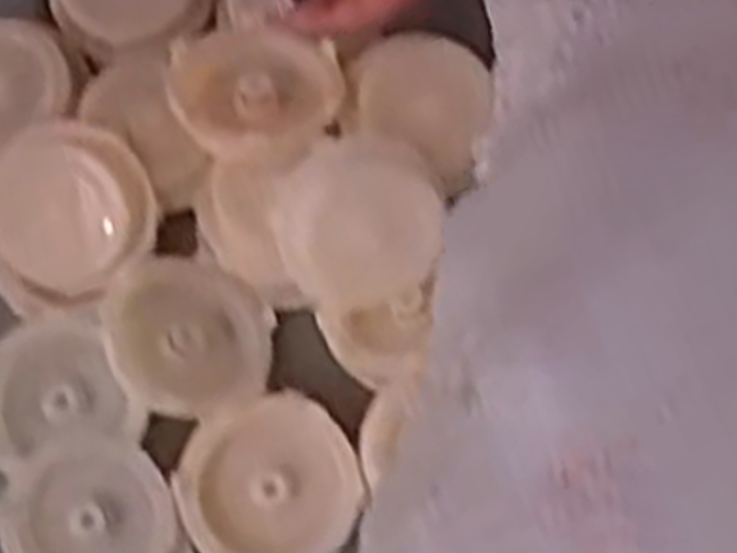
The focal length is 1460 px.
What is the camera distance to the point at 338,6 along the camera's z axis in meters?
0.477

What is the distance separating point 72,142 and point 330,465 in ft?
0.456

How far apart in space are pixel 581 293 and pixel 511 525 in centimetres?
5.9

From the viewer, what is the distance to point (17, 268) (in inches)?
19.87

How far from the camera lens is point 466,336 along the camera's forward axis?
0.379m

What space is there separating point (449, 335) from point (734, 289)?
0.088m

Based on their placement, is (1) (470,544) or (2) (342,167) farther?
(2) (342,167)

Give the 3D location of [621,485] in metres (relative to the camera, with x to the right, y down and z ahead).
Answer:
(0.054, 0.045, 0.310)

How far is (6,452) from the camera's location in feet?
1.662

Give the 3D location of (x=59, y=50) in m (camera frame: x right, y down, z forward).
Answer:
(-0.110, -0.081, 0.531)

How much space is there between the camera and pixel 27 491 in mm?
489

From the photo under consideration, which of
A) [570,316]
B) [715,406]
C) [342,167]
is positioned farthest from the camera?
[342,167]

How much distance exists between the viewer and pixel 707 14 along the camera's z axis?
416 millimetres

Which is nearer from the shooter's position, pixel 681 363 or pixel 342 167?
pixel 681 363

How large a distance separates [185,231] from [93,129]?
4.8cm

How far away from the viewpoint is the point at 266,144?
0.482 metres

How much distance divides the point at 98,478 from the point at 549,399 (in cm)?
20.5

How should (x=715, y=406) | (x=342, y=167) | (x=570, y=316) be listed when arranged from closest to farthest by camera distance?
(x=715, y=406)
(x=570, y=316)
(x=342, y=167)

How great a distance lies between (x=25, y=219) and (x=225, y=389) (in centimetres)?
9.0

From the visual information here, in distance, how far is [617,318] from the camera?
335 mm

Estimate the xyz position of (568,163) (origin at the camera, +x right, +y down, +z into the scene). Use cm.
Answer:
(5.2, -2.9, 37.9)

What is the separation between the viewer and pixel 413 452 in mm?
370

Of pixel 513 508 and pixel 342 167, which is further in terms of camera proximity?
pixel 342 167
